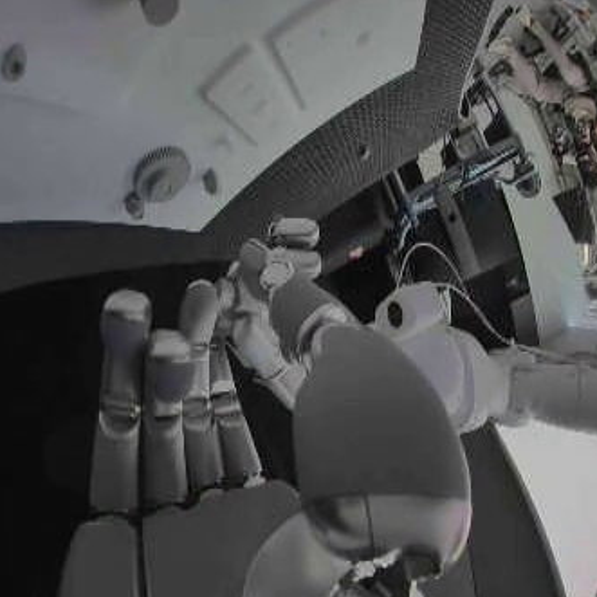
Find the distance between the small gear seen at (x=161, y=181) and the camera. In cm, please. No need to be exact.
Approximately 21 cm.

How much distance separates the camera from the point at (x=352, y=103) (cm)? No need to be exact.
Approximately 29 cm.

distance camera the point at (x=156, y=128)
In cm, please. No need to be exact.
Approximately 17 cm.

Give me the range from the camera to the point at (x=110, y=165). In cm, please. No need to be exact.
Approximately 17 cm.

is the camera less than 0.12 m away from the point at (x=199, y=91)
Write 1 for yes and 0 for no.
0

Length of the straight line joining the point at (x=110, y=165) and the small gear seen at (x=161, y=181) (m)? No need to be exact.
Approximately 0.05 m.

